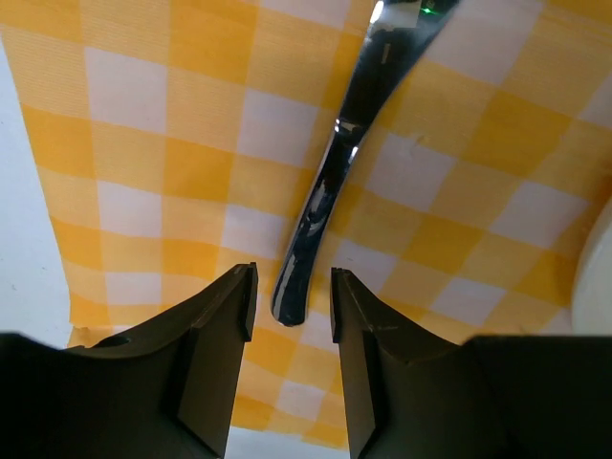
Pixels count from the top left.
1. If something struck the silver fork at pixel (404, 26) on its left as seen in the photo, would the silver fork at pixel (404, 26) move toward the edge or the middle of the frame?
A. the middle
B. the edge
B
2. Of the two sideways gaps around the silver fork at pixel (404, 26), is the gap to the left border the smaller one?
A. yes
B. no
B
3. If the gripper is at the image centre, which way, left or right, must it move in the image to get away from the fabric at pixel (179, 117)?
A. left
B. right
B
